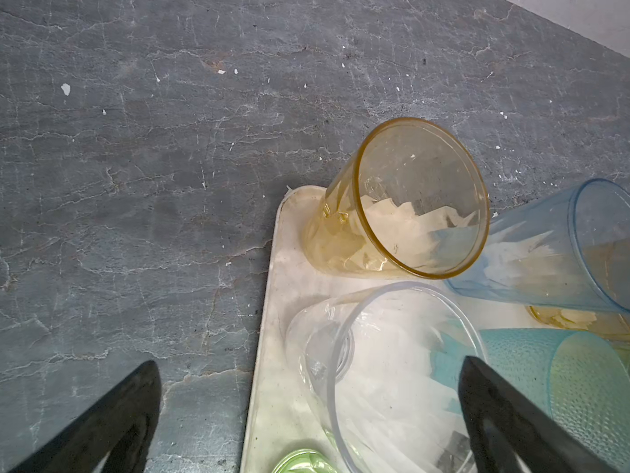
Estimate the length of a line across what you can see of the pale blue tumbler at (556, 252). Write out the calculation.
True size ≈ 7.7 cm
Opposite edges: (552, 306), (562, 190)
Apparent size = √((562 − 552)² + (306 − 190)²) = 116 px
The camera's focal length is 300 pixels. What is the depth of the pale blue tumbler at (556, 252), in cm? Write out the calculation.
Depth = focal length × true size ÷ apparent size = 300 × 7.7 ÷ 116 = 19.9 cm
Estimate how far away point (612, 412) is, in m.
0.193
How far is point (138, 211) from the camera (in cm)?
24.7
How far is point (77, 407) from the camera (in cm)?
20.5
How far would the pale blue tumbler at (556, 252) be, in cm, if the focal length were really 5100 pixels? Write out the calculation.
Depth = focal length × true size ÷ apparent size = 5100 × 7.7 ÷ 116 = 338.5 cm
